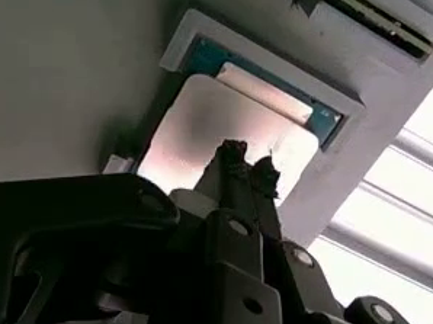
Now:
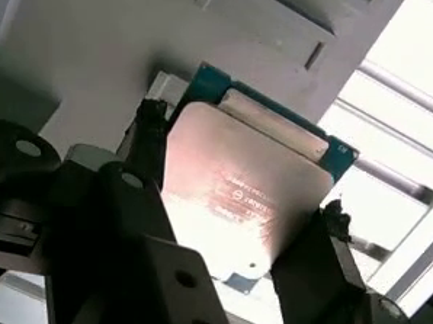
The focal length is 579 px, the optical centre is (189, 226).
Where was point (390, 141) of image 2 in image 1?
[429, 232]
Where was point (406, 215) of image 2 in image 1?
out of view
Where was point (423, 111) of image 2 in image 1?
out of view
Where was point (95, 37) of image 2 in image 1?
[20, 104]
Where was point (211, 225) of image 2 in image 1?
out of view
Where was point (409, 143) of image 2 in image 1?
out of view
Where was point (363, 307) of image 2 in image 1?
on the gripper
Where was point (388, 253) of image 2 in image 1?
out of view
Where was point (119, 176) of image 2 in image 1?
on the gripper
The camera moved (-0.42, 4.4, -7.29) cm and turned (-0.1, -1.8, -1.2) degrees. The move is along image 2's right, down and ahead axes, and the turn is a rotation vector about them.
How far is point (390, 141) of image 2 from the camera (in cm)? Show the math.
Match in image 1: (429, 232)
Lens distortion: small
Corrected for the turn = (429, 232) rotated by (0.1, 1.8, 1.2) degrees = (450, 236)
Disparity in y = 236 - 141 = 95 px
Pixels from centre = 236 - 226 = 10 px
Depth = (focal length · move down - pixels from centre · move ahead) / disparity = (579 · 4.4 - 10 · (-7.29)) / 95 = (2547.6 - (-72.9)) / 95 = 2620.5 / 95 = 27.6 cm
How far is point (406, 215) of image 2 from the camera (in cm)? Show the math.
Match in image 1: out of view, so can't triangulate
Depth ≈ 29.4 cm
